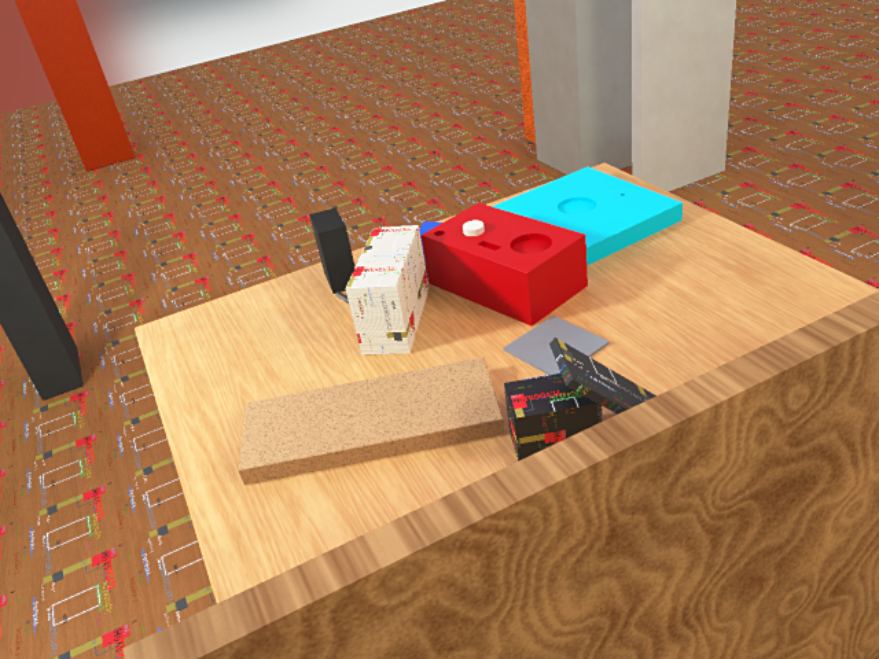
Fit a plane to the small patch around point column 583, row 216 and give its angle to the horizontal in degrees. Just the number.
7

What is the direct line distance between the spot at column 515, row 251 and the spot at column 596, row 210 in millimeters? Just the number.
207

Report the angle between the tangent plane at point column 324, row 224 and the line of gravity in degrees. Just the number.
88

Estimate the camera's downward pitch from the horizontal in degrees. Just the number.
34

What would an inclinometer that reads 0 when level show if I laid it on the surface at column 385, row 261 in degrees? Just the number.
0

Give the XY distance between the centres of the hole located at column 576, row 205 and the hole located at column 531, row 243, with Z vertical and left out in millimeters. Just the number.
188

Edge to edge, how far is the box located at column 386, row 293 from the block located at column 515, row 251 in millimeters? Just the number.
8

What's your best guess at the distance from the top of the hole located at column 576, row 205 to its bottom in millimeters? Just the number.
5

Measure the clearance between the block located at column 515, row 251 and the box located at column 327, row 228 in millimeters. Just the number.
92

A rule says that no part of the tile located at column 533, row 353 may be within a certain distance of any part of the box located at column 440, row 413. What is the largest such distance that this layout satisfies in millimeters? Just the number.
38

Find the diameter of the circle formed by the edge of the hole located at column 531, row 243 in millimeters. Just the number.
49

